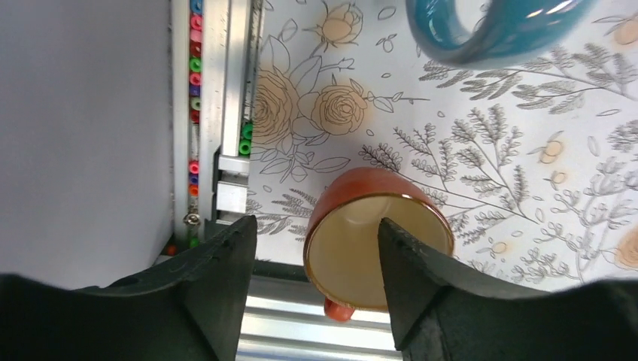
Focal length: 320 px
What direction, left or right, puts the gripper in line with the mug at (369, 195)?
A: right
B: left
A
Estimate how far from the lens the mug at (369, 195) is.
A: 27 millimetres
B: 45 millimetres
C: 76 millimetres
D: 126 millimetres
D
